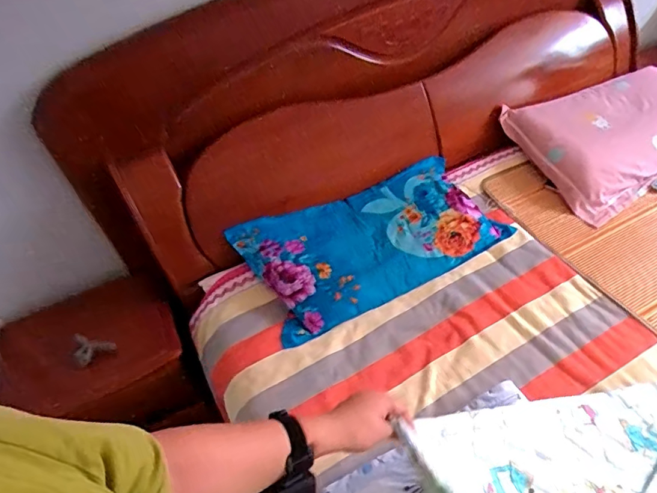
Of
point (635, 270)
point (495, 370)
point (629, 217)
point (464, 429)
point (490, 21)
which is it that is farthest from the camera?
point (490, 21)

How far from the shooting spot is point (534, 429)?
0.772 m

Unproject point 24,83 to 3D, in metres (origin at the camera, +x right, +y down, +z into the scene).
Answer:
(-0.620, -0.333, 0.996)

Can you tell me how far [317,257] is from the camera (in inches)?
49.29

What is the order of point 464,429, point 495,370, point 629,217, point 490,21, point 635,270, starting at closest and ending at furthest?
point 464,429 → point 495,370 → point 635,270 → point 629,217 → point 490,21

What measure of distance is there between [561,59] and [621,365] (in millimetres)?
1242

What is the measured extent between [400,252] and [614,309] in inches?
21.58

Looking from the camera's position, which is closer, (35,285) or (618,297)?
(618,297)

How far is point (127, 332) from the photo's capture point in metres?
1.229

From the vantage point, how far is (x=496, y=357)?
1.061 meters

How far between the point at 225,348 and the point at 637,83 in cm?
162.4

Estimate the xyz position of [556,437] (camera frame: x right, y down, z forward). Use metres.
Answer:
(0.401, 0.337, 0.779)

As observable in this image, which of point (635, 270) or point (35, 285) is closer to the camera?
point (635, 270)

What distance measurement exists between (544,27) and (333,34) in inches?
33.90

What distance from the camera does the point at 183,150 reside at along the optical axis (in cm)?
128.6

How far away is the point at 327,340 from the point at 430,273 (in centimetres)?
33.5

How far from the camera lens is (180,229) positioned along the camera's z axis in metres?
1.326

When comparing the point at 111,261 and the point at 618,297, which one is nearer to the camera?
the point at 618,297

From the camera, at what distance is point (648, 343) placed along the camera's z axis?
984mm

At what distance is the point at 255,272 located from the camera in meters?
1.287

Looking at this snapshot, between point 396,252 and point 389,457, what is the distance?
1.776ft

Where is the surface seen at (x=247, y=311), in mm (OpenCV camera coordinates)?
(-212, 172, 1244)

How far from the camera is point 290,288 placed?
3.987 ft
